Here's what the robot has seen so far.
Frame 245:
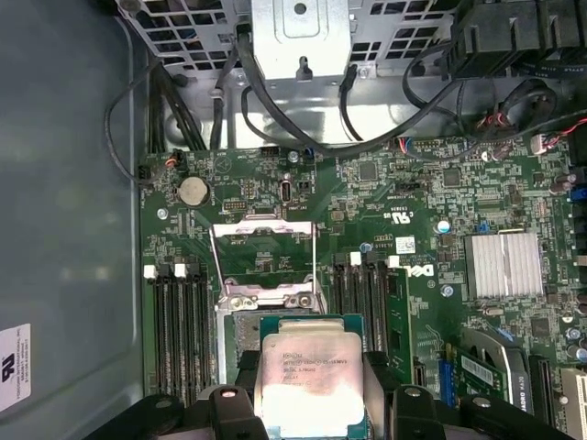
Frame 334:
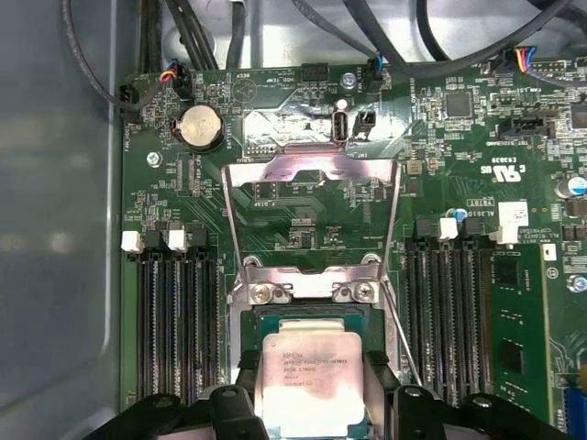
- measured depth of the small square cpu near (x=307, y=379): 152 mm.
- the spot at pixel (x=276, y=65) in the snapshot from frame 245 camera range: 179 mm.
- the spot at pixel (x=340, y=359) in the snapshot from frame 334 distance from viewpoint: 153 mm.
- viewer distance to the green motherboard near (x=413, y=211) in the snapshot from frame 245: 253 mm.
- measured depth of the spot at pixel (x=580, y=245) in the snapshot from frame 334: 165 mm.
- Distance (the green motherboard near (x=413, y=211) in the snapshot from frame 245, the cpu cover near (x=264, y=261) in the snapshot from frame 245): 109 mm.
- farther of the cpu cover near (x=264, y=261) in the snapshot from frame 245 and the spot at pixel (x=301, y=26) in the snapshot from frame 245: The cpu cover near (x=264, y=261) in the snapshot from frame 245.
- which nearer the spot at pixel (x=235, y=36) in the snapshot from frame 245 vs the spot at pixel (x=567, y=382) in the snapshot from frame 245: The spot at pixel (x=235, y=36) in the snapshot from frame 245.
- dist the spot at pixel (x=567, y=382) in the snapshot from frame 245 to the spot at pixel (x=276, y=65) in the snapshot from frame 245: 268 mm.
